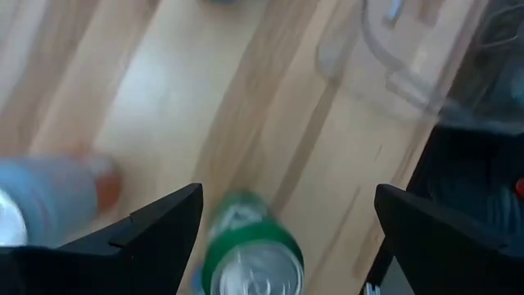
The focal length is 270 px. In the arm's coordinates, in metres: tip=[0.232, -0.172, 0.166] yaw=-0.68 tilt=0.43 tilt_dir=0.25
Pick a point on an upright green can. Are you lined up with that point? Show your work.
Upright green can: at (251, 251)
Where the gripper would land: (232, 167)
Error right in the picture ≈ -0.006 m (measured in the arm's xy plane; from this camera angle, the point appears right of the landing spot)
Error up in the picture ≈ -0.039 m
Picture right, in the arm's axes = (cos(yaw), sin(yaw)) = (cos(-0.68), sin(-0.68)) = (0.778, -0.629)
Picture up, in the arm's axes = (-sin(yaw), cos(yaw)) = (0.629, 0.778)
Move = error right × picture right + error up × picture up = -0.006 × (0.778, -0.629) + (-0.039) × (0.629, 0.778) = (-0.029, -0.027) m
New position = tip + move = (0.232, -0.172) + (-0.029, -0.027) = (0.203, -0.199) m
Distance to move = √((-0.029)² + (-0.027)²) = 0.040 m
Lined up (within 0.02 m)? 0.040 ≥ 0.02, so no
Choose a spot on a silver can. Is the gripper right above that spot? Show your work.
Silver can: at (41, 204)
Where the gripper would land: (232, 167)
Error right in the picture ≈ -0.114 m
Error up in the picture ≈ -0.009 m
Picture right, in the arm's axes = (cos(yaw), sin(yaw)) = (cos(-0.68), sin(-0.68)) = (0.778, -0.629)
Picture up, in the arm's axes = (-sin(yaw), cos(yaw)) = (0.629, 0.778)
Move = error right × picture right + error up × picture up = -0.114 × (0.778, -0.629) + (-0.009) × (0.629, 0.778) = (-0.094, 0.065) m
New position = tip + move = (0.232, -0.172) + (-0.094, 0.065) = (0.138, -0.107) m
Distance to move = √((-0.094)² + 0.065²) = 0.114 m
Lined up (within 0.02 m)? 0.114 ≥ 0.02, so no
